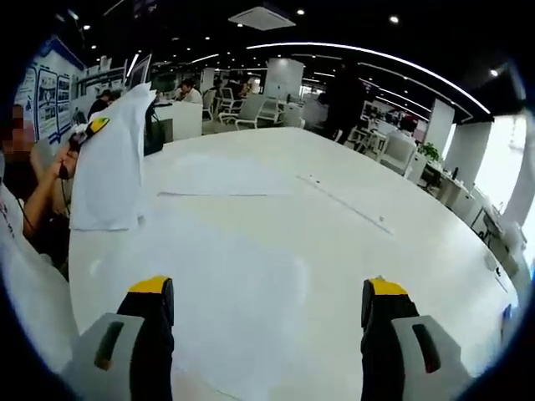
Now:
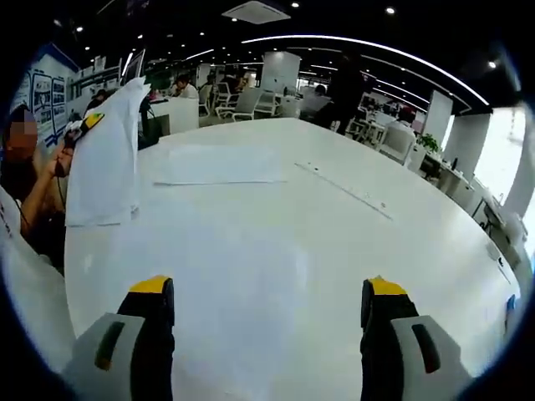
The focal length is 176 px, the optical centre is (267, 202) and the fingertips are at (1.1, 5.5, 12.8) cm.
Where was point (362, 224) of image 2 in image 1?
[360, 238]
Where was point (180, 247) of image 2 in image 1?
[186, 256]
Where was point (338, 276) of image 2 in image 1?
[336, 288]
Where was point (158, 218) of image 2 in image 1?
[164, 227]
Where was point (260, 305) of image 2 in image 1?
[261, 313]
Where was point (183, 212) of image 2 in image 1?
[188, 222]
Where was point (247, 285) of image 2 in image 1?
[248, 294]
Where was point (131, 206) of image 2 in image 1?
[137, 213]
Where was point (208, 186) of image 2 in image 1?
[212, 198]
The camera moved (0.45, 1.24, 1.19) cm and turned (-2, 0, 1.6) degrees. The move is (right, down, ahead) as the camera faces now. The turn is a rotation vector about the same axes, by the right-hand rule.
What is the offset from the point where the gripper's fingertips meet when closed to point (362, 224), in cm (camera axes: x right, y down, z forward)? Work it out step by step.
Same point in image 1: (360, 238)
Lens distortion: too large to triangulate
Depth ≈ 29.6 cm
Right of the camera ≈ 17.8 cm
Down from the camera ≈ 4.1 cm
Offset = (right, down, depth) - fingertips = (17.8, 4.1, 29.6) - (1.1, 5.5, 12.8) = (16.7, -1.4, 16.8) cm
Is that point where the fingertips would close? no
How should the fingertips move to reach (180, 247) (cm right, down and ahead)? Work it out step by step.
Same point in image 1: (186, 256)
Lens distortion: too large to triangulate
Depth ≈ 21.1 cm
Right of the camera ≈ -11.7 cm
Down from the camera ≈ 6.1 cm
Offset = (right, down, depth) - fingertips = (-11.7, 6.1, 21.1) - (1.1, 5.5, 12.8) = (-12.8, 0.6, 8.3) cm
Is that point where the fingertips would close? no
